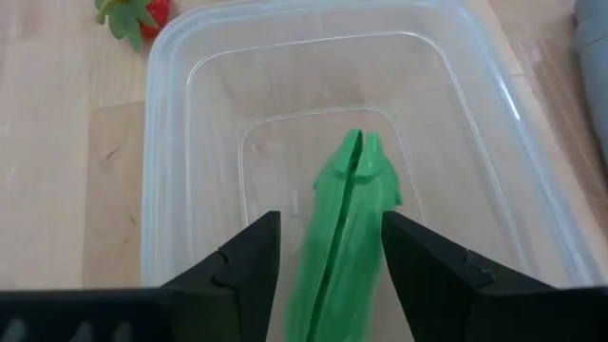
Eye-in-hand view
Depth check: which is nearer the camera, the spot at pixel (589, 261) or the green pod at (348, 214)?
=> green pod at (348, 214)
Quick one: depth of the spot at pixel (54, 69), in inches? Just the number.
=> 6.7
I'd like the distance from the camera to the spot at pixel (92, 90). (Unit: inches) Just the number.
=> 6.5
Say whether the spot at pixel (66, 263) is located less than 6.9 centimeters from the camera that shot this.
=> no
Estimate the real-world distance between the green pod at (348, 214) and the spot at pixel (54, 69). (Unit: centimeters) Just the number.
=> 18.2
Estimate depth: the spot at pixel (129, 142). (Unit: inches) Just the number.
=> 6.1
